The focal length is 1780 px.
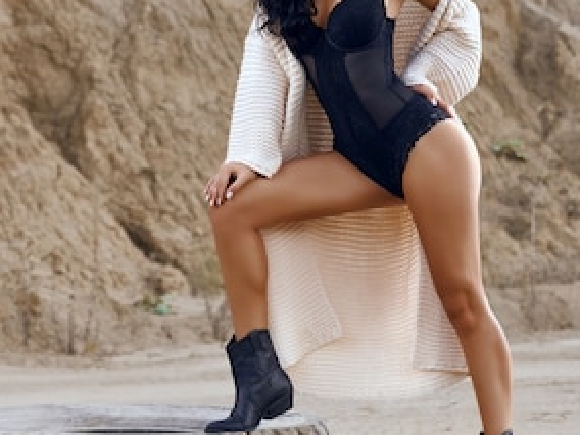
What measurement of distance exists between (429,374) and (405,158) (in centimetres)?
80

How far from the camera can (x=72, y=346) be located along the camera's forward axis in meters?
14.4

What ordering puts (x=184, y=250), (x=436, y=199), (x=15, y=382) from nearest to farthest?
(x=436, y=199) < (x=15, y=382) < (x=184, y=250)

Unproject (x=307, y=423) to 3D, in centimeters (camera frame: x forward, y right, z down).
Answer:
(626, 6, 72)

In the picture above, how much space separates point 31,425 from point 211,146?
1165 cm

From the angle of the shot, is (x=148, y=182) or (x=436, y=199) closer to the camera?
(x=436, y=199)

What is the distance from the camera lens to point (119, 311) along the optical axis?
15595 mm

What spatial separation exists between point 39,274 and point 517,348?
423 cm

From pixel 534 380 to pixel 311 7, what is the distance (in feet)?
23.5

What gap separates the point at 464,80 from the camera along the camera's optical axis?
6.17m

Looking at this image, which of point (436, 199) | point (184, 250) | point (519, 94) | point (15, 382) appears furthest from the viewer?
point (519, 94)

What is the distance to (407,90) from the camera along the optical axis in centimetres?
586

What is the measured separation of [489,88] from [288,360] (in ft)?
51.3

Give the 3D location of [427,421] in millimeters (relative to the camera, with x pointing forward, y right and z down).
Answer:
(9999, 770, 1141)

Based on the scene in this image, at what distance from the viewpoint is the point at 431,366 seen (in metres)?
6.07

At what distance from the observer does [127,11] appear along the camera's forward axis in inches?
745

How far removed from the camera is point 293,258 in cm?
600

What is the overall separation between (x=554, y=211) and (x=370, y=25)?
14169mm

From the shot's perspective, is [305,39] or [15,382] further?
[15,382]

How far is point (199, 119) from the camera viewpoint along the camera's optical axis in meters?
18.6

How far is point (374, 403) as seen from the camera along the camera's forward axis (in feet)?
36.3

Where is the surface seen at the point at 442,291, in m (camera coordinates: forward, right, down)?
(5.93, 0.51, 0.24)
